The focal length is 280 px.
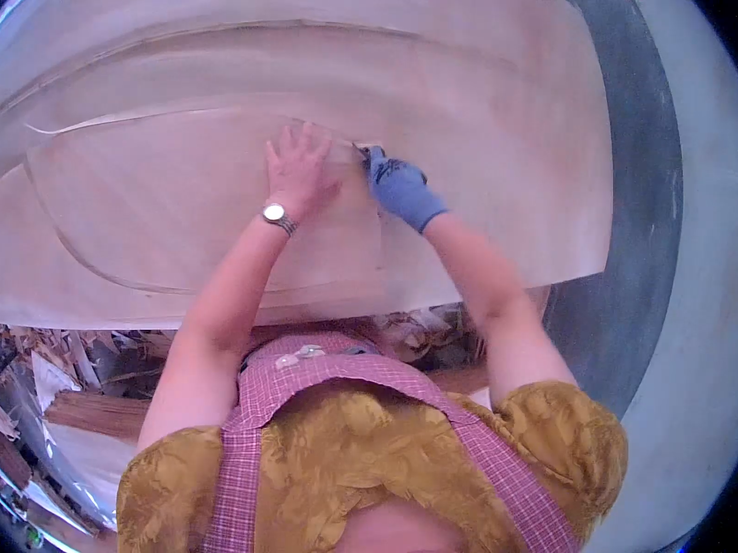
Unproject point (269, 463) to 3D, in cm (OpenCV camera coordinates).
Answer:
(-6.6, 13.2, 15.7)

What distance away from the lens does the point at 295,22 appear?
1.147ft

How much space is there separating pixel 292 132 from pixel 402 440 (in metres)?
0.44

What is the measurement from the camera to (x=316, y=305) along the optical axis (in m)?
0.56

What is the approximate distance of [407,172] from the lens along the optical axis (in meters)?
0.42

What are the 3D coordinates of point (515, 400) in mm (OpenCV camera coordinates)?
(138, 116, 221)

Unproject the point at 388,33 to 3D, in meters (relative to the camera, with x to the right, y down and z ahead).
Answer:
(0.050, -0.482, 0.410)

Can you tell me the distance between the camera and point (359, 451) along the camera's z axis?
188 mm

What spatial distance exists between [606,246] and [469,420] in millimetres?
1160

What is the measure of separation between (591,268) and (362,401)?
1117mm

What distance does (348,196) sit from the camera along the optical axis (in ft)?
1.61

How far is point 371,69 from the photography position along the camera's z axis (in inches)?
16.76

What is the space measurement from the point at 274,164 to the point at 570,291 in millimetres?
2101

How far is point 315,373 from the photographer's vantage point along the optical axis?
216 millimetres

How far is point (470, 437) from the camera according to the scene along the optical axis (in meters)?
0.21

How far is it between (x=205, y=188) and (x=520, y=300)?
50.9 centimetres

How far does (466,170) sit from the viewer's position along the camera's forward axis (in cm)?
55.0
